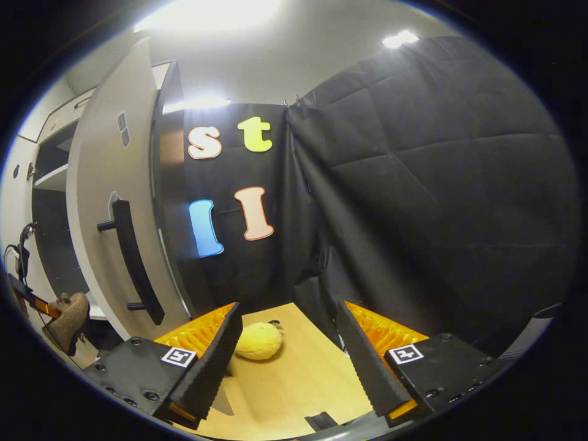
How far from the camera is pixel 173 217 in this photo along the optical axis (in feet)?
1.244

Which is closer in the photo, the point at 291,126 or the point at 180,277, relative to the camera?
the point at 180,277

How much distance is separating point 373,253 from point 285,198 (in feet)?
2.006

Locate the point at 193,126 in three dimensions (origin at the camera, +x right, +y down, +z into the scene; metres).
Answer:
(-0.565, -0.615, 0.889)

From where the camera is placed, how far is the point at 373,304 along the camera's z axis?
29.15 inches

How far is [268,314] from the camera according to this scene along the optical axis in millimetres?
837

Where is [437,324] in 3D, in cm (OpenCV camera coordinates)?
(54.5, 43.6, 48.5)

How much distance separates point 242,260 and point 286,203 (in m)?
0.441

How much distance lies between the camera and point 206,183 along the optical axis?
0.925 metres

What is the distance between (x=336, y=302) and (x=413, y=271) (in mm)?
485

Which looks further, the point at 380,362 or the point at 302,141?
the point at 302,141

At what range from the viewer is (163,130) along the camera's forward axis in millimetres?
313

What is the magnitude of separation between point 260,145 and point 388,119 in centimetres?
76.1

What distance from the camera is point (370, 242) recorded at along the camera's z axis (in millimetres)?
769

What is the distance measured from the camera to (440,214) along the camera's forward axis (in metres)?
0.478

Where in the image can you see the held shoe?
(67,318)

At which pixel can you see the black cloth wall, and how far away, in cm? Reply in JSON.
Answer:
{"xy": [435, 195], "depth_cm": 48.3}

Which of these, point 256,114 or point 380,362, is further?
point 256,114

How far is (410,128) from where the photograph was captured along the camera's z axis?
50.0 centimetres

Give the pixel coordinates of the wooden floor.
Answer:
(293, 379)
